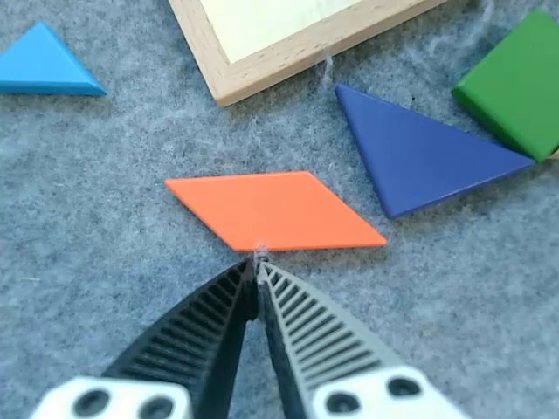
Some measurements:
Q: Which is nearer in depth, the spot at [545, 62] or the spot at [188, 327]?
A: spot at [188, 327]
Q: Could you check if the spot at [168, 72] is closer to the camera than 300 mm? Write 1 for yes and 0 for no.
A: 1
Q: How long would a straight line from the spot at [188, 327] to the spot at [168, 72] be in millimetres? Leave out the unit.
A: 93
